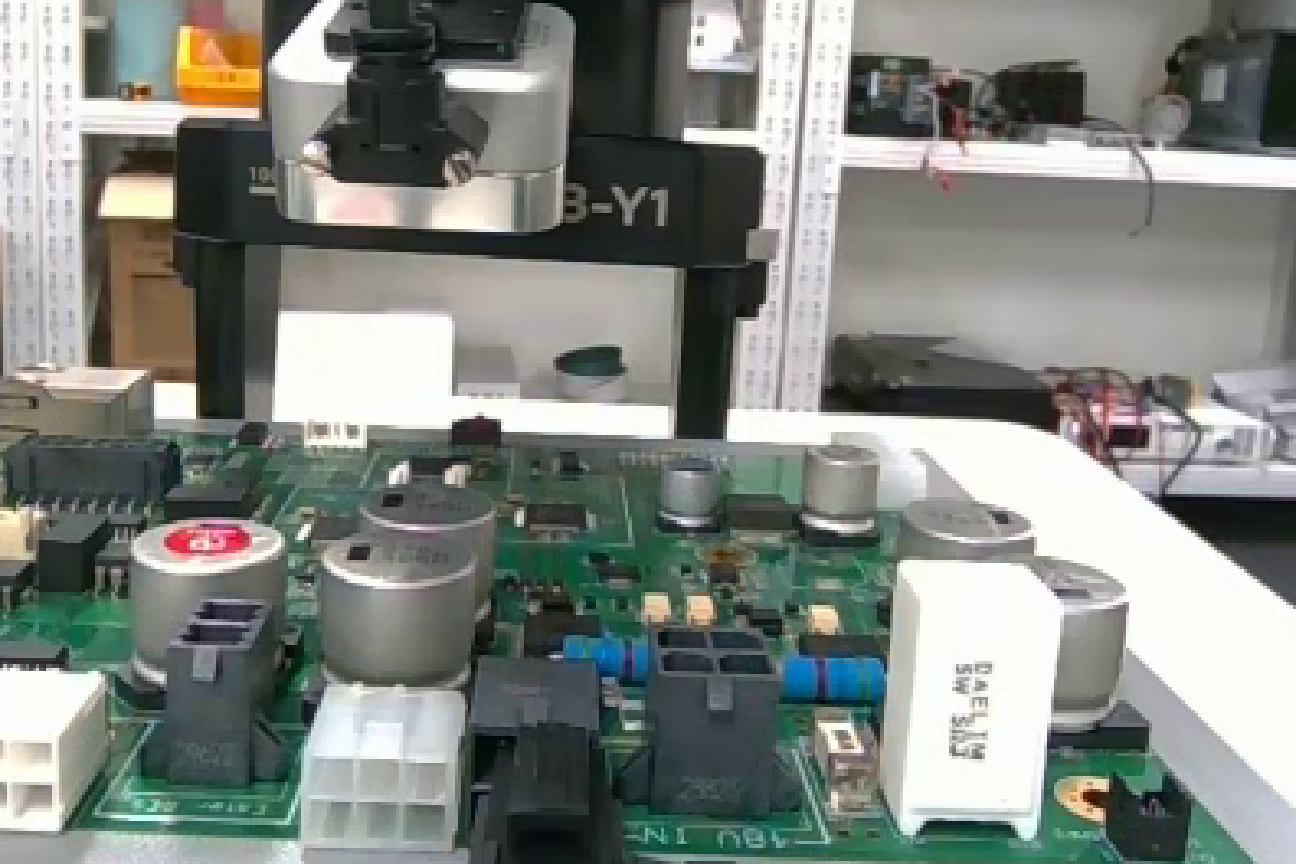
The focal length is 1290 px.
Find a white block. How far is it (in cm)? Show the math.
Pixel: (967, 711)
Edge pixels: (960, 821), (982, 566)
Size in pixels = sqrt((982 - 960)^2 + (821 - 566)^2) = 256 px
True size ≈ 2.7 cm
Depth = focal length * true size / size in pixels = 1290 * 2.7 / 256 = 13.6 cm
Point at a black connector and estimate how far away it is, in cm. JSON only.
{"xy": [1130, 823], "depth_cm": 13.5}
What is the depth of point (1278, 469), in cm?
263.9
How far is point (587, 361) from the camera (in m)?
2.86
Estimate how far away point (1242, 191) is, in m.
2.86
